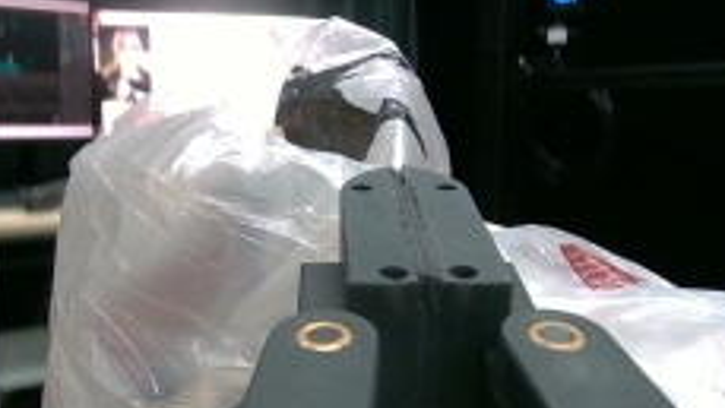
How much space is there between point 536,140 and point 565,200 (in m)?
0.16

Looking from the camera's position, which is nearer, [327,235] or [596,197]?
[327,235]

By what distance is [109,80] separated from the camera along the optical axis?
1.78m

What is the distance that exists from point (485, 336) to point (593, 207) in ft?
4.84

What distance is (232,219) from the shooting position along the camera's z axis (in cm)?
13.5

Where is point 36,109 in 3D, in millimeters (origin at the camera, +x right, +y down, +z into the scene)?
(-822, -239, 1683)

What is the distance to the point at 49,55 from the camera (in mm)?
1688

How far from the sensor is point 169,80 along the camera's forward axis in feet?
6.07

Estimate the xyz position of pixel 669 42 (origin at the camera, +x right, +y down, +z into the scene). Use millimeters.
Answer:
(571, -302, 1302)

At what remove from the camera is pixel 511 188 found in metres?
1.62

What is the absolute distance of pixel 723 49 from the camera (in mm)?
1220

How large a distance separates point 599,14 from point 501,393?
58.33 inches

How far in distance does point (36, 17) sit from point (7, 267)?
0.66 metres

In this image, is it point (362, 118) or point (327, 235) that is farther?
point (362, 118)

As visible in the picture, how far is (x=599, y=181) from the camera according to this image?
146.3 centimetres

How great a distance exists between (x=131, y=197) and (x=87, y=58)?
69.40 inches

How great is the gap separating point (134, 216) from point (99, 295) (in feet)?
0.06

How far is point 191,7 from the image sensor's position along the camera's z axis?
2.12m

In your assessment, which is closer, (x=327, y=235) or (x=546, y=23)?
(x=327, y=235)

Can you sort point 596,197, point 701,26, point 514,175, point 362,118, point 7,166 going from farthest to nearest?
point 7,166, point 514,175, point 596,197, point 701,26, point 362,118

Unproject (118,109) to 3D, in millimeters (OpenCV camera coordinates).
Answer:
(-653, -254, 1803)

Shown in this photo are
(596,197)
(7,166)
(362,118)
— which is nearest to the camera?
(362,118)

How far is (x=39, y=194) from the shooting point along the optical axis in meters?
1.67
